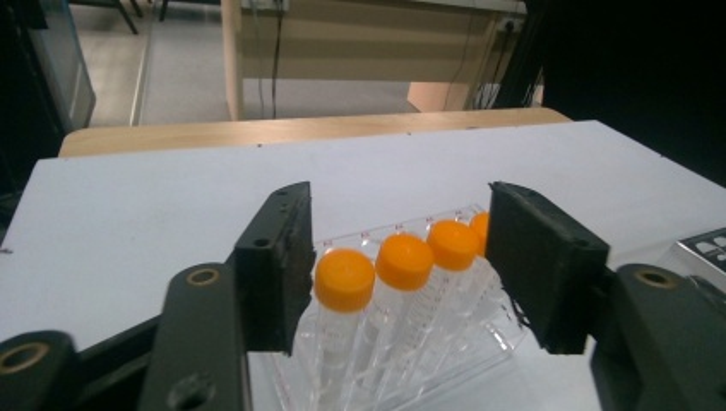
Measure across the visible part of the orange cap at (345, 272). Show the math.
True span ≈ 2.1 cm
Endpoints: (345, 249), (345, 310)
Span in pixels = 310 - 249 = 61 px
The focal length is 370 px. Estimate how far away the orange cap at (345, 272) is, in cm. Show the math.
Depth = focal length · true span / span in pixels = 370 · 2.1 / 61 = 12.7 cm
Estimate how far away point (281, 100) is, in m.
2.17
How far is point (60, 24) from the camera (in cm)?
134.0
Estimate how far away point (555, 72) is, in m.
1.45
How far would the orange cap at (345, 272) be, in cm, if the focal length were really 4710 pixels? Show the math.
Depth = focal length · true span / span in pixels = 4710 · 2.1 / 61 = 162.1 cm
